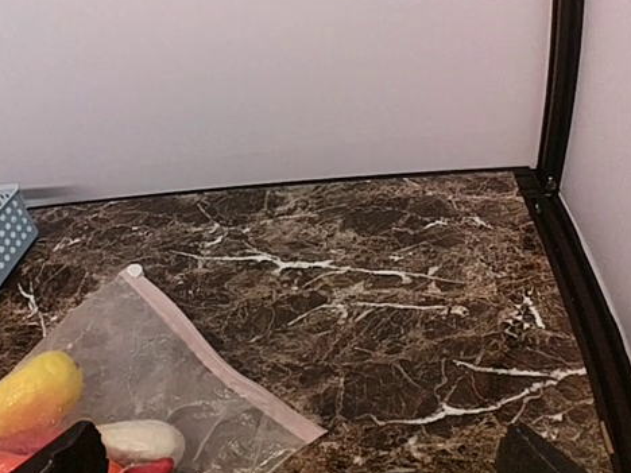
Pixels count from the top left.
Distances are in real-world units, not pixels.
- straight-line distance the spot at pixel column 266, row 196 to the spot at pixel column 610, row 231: 41.4 centimetres
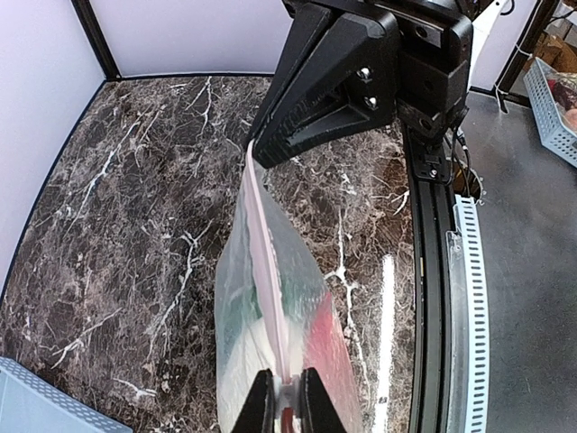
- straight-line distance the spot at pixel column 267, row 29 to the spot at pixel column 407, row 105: 57.7 centimetres
